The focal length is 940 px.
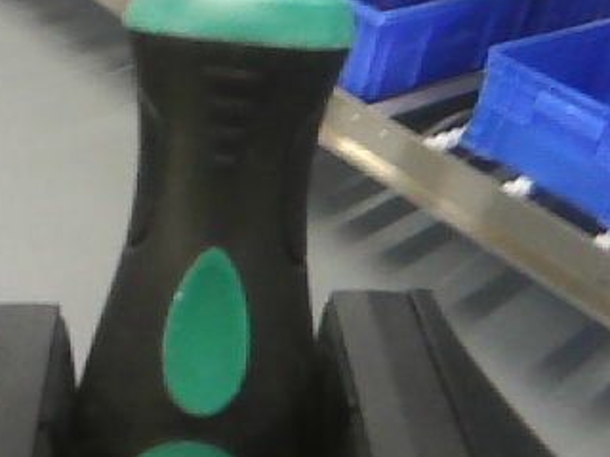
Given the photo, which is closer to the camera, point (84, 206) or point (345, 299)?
point (345, 299)

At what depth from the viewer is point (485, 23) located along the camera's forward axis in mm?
1689

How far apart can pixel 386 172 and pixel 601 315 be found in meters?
0.376

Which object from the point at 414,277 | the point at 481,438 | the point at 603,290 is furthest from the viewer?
the point at 414,277

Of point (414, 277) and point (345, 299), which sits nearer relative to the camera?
point (345, 299)

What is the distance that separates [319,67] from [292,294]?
0.089 ft

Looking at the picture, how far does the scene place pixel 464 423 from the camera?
98 mm

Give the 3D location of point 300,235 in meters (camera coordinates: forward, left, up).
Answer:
(0.115, 0.001, -0.001)

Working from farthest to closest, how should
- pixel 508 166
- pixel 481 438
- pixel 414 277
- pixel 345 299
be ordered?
pixel 414 277
pixel 508 166
pixel 345 299
pixel 481 438

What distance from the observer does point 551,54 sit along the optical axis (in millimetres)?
1580

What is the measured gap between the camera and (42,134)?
2026mm

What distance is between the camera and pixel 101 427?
108mm

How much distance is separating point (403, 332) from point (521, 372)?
1592mm

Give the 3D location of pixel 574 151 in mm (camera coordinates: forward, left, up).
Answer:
(1383, -377, 112)

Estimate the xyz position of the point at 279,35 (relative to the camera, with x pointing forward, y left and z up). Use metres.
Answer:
(0.106, 0.003, 0.022)

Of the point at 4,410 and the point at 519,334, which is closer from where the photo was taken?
the point at 4,410

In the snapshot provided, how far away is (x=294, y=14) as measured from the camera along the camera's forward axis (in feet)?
0.351

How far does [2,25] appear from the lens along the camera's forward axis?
7.858 ft

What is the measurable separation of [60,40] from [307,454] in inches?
94.48

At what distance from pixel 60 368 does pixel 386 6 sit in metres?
1.958

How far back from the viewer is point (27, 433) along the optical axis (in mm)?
94

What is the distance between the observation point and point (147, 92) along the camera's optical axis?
113mm
